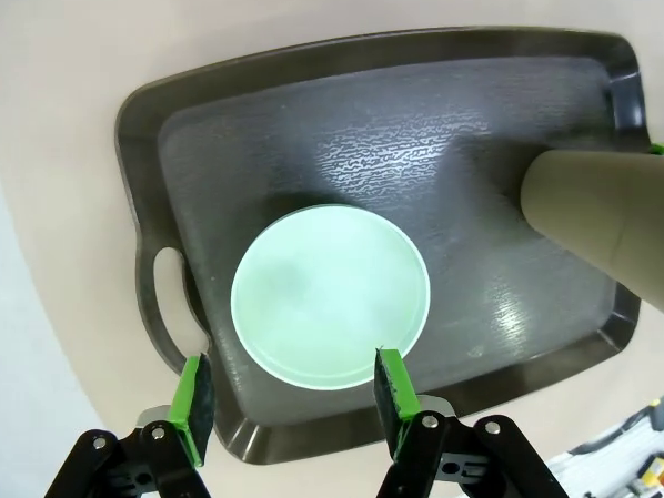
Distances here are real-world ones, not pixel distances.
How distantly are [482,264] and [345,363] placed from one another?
0.13 m

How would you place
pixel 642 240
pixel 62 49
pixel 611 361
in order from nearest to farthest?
pixel 642 240 < pixel 62 49 < pixel 611 361

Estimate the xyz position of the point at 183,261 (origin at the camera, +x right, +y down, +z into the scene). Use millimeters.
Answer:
(-100, 8, 260)

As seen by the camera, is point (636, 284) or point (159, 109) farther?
point (159, 109)

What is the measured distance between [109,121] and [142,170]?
0.155 ft

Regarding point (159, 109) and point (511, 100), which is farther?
point (511, 100)

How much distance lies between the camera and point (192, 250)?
262 mm

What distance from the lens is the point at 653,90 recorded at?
0.890 ft

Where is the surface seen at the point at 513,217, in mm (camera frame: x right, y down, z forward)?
(137, -24, 284)

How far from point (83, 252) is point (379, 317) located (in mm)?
215

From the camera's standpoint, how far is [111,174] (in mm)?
244

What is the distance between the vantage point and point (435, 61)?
245 mm

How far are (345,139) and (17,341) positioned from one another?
1.047 feet

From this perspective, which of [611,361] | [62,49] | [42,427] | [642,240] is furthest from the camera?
[611,361]

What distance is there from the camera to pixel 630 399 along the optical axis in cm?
37.9

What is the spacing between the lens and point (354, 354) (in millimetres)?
248

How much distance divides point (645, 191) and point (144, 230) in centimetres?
28.1

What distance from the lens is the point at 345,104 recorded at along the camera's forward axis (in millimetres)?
247

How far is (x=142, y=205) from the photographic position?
234 mm

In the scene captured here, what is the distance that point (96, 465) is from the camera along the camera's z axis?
0.08 m

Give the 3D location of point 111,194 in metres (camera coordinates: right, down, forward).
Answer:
(-0.151, -0.038, 0.248)

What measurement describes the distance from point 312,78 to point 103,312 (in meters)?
0.23

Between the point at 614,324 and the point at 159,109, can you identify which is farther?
the point at 614,324
